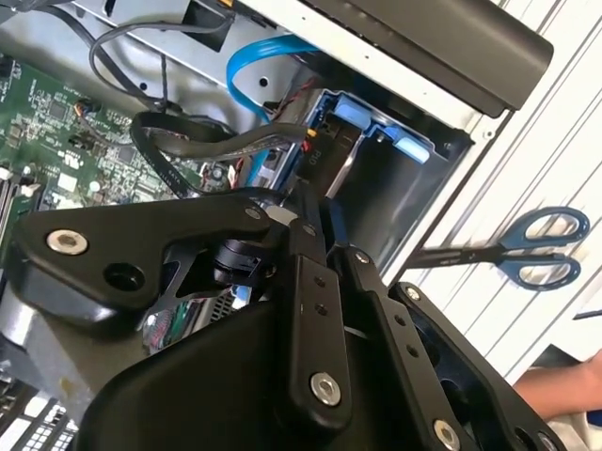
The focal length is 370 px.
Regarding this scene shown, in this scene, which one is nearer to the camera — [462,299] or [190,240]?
[190,240]

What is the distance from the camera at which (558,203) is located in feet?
1.123

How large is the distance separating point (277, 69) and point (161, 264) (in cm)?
16.2

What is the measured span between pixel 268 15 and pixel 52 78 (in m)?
0.230

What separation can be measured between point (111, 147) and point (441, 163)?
0.253 metres

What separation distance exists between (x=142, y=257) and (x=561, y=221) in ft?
1.276

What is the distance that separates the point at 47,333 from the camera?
0.065 m

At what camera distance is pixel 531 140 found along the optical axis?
0.321 metres

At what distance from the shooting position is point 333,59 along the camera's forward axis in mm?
165

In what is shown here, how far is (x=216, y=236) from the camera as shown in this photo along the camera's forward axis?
103 millimetres

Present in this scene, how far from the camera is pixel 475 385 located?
9.2 cm

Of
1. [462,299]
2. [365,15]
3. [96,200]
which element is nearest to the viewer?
[365,15]

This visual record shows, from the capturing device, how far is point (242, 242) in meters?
0.111

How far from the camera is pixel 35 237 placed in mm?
68

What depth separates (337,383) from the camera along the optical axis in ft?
0.227

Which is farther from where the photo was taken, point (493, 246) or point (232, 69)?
point (493, 246)

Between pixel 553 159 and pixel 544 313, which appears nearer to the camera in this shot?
pixel 553 159

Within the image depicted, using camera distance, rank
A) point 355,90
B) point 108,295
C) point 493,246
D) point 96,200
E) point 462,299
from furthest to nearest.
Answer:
point 462,299, point 493,246, point 96,200, point 355,90, point 108,295

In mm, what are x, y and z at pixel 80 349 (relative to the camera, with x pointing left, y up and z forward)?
(39, -22, 65)

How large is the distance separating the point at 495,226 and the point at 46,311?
0.366 m

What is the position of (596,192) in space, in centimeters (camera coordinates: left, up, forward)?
(-27.4, 2.9, 34.0)

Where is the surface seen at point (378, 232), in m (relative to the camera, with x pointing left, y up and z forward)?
(-0.046, -0.005, 0.220)

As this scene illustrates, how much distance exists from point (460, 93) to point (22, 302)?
15.7cm
